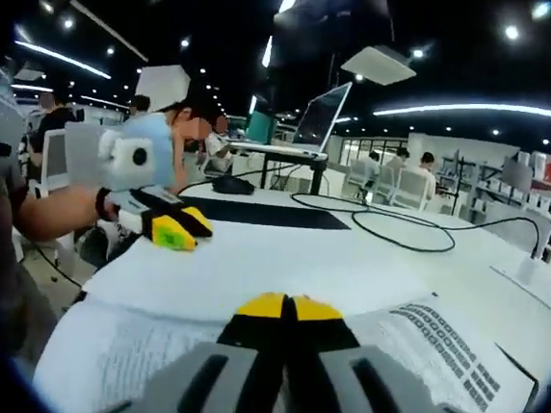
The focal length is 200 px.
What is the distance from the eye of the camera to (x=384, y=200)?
3.02 m

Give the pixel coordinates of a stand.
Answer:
(318, 165)

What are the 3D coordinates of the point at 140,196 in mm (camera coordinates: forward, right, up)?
(229, -183, 12)

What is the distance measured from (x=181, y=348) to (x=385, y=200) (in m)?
3.45

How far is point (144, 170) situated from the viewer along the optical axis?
0.786 feet

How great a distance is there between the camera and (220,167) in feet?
7.95

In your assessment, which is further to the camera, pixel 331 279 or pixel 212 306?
pixel 331 279

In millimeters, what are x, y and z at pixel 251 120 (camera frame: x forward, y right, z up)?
(1548, -201, 700)

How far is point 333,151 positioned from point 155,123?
5.46 m

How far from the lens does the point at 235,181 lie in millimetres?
469

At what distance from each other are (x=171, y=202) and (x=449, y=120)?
19.288ft

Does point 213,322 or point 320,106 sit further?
point 320,106

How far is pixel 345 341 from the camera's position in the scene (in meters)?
0.06

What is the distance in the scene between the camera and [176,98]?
3.64 m

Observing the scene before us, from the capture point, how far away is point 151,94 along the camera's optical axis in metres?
3.41

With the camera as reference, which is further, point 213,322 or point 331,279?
point 331,279

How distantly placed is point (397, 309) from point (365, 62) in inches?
134.58

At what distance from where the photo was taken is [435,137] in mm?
4151
